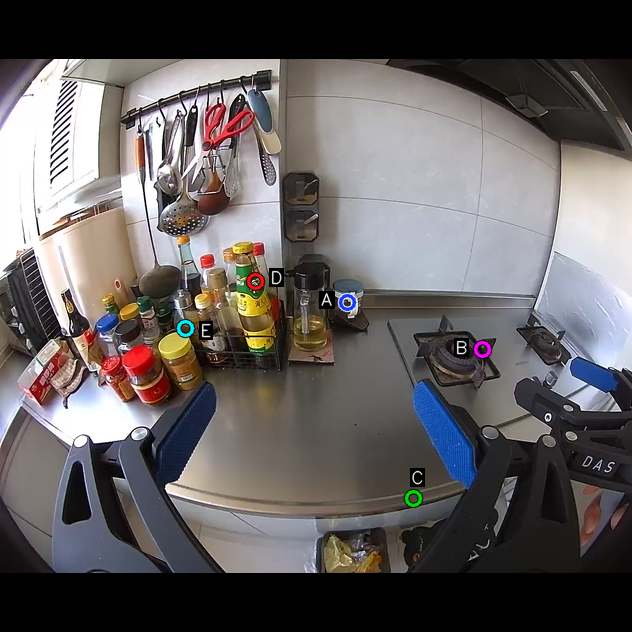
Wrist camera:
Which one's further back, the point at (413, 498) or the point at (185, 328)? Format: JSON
{"result": "point at (185, 328)"}

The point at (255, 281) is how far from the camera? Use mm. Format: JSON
{"result_mm": 426}

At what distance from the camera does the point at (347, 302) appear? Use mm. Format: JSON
{"result_mm": 628}

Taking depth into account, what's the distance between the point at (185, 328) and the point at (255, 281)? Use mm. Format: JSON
{"result_mm": 201}

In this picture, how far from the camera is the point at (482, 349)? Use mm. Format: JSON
{"result_mm": 537}

